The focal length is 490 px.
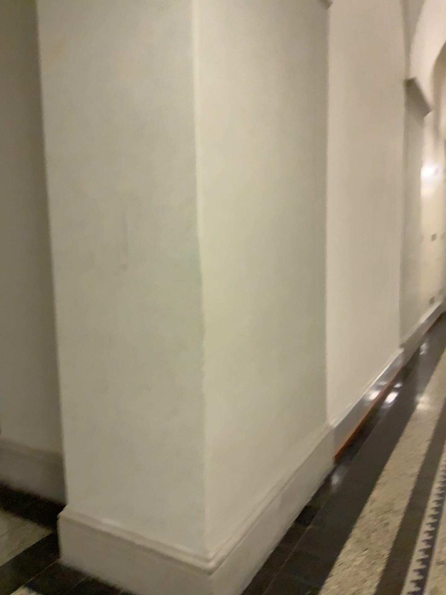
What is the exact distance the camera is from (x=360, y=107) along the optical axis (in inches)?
132

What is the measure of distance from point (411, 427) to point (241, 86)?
3.01 meters

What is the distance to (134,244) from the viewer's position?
6.26 feet

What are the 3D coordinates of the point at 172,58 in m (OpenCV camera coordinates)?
(-0.18, -0.82, 1.74)

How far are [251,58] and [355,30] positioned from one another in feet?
5.66

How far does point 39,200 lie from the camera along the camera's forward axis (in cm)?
277

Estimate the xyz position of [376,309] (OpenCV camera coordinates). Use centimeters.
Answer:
(140, 16, 449)

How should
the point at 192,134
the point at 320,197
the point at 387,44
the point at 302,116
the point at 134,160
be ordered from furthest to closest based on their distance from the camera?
the point at 387,44, the point at 320,197, the point at 302,116, the point at 134,160, the point at 192,134

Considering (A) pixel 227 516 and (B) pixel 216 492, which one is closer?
(B) pixel 216 492

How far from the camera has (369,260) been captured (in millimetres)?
4426

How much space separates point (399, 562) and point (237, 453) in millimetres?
886

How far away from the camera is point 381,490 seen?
287 cm

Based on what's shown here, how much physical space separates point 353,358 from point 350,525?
1.33m

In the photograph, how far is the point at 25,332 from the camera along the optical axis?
9.34 ft

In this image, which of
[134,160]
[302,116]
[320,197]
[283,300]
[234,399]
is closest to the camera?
[134,160]

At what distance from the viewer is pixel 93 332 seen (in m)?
2.06

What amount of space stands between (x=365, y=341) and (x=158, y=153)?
9.63 feet

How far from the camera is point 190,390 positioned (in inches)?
73.0

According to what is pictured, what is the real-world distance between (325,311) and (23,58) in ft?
7.63

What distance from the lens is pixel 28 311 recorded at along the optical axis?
9.28ft

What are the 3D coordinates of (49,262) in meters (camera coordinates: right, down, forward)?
(-0.99, -0.16, 2.83)

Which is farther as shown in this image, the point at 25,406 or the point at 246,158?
the point at 25,406

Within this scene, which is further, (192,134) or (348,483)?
(348,483)
